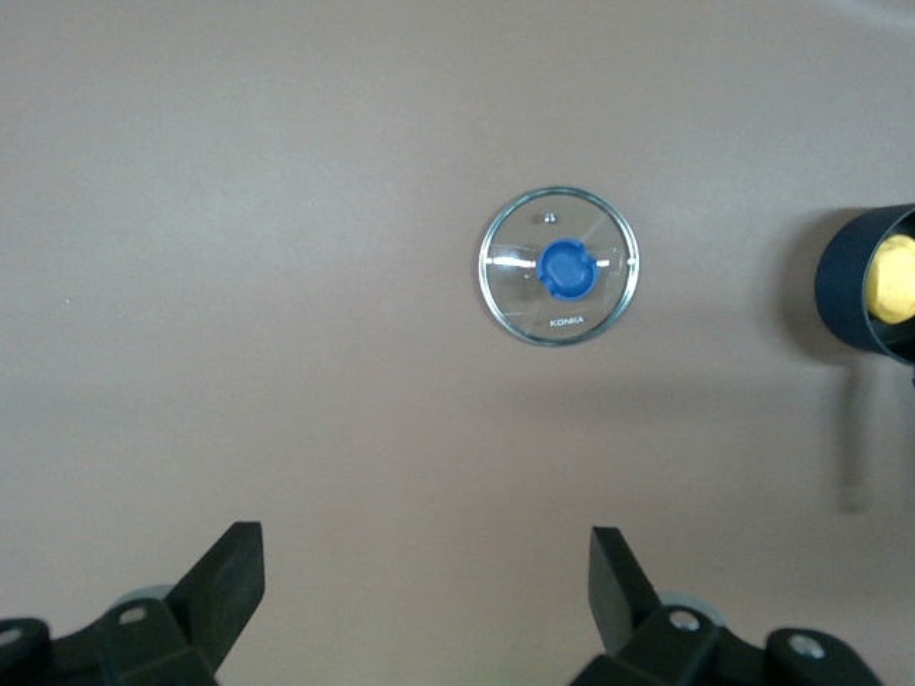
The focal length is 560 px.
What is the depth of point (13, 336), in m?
0.61
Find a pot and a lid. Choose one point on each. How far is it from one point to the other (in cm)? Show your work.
Pot: at (867, 283), depth ≈ 58.0 cm
Lid: at (558, 267), depth ≈ 55.7 cm
Offset across the image ≈ 33.1 cm
Depth offset = 58.0 − 55.7 = 2.3 cm
Total distance = √(offset across the image² + depth offset²) = √(33.1² + 2.3²) = 33.2 cm
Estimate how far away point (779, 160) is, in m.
0.59
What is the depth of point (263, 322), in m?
0.61
